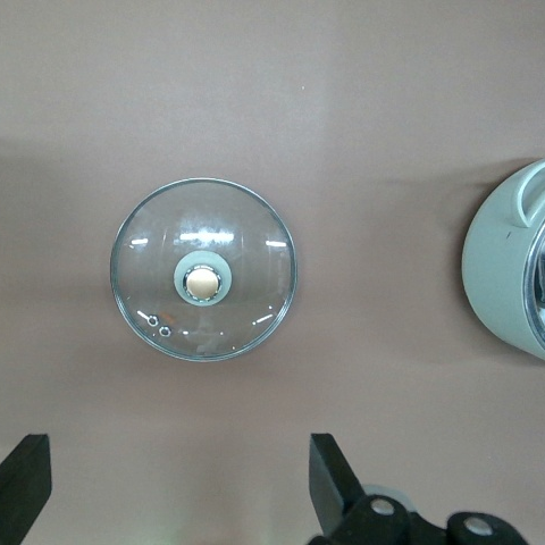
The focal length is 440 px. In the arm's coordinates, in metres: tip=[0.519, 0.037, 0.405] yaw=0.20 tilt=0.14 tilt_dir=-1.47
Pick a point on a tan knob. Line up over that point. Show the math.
Tan knob: pixel (201, 281)
Where the gripper would land: (204, 259)
Gap right in the picture ≈ -0.003 m
Gap up in the picture ≈ -0.022 m
Picture right, in the arm's axes = (cos(yaw), sin(yaw)) = (cos(0.20), sin(0.20)) = (0.980, 0.199)
Picture up, in the arm's axes = (-sin(yaw), cos(yaw)) = (-0.199, 0.980)
Move = gap right × picture right + gap up × picture up = -0.003 × (0.980, 0.199) + (-0.022) × (-0.199, 0.980) = (0.001, -0.022) m
Goal = tip + move = (0.519, 0.037) + (0.001, -0.022) = (0.520, 0.015) m
Distance to move = √(0.001² + (-0.022)²) = 0.022 m
Lined up before the move (within 0.02 m)? 0.022 ≥ 0.02, so no
